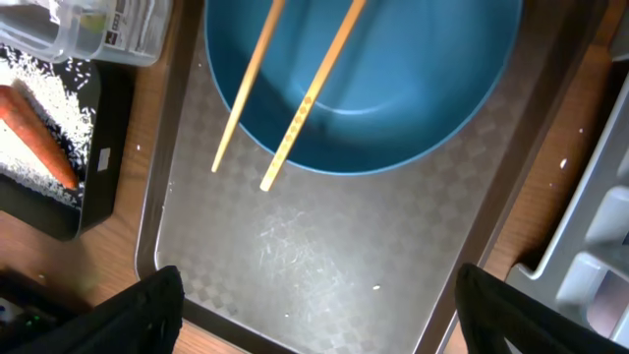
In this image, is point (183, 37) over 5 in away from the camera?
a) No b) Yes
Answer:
b)
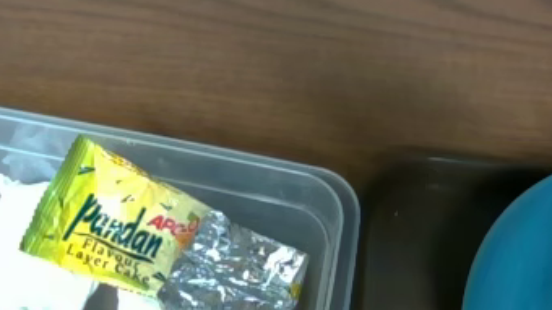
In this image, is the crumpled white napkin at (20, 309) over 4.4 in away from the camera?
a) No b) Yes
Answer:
b)
